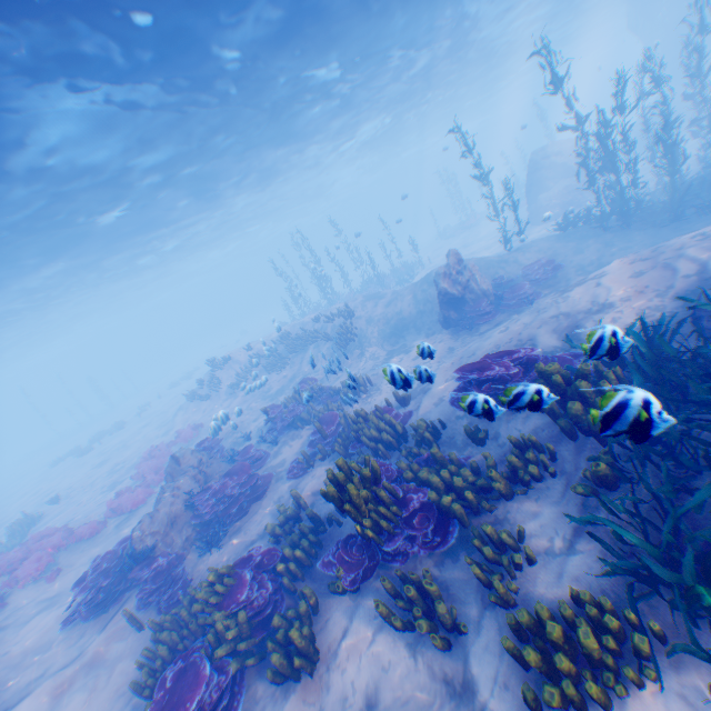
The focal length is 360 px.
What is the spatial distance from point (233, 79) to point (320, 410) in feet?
44.2

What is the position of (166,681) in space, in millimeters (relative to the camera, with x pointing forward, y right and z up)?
(5840, -3112, -5356)

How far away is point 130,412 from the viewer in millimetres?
37531

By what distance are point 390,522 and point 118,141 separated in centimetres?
1712

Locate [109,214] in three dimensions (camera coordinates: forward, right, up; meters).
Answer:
(20.48, -14.18, 8.10)

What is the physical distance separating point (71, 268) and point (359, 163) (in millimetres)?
33748

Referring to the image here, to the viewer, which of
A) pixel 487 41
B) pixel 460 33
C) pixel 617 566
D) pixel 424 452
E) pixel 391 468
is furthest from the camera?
pixel 487 41

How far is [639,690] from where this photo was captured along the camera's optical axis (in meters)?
3.54

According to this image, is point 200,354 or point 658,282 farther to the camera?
point 200,354

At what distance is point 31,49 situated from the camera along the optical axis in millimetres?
8656

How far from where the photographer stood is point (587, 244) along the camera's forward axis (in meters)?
14.9

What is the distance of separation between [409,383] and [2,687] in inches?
447

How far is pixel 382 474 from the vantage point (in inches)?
253

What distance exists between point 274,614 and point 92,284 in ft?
127

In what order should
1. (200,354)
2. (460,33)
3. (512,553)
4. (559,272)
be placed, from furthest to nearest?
1. (200,354)
2. (460,33)
3. (559,272)
4. (512,553)

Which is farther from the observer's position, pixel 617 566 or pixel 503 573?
pixel 503 573

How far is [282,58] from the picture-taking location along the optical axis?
14.4 metres

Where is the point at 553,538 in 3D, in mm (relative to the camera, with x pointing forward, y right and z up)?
(4906, 2737, -2522)

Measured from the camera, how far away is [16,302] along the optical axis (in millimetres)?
27266

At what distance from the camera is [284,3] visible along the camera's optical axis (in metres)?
11.6

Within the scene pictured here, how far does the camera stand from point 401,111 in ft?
104

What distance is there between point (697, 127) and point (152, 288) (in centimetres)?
6231

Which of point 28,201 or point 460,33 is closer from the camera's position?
point 28,201
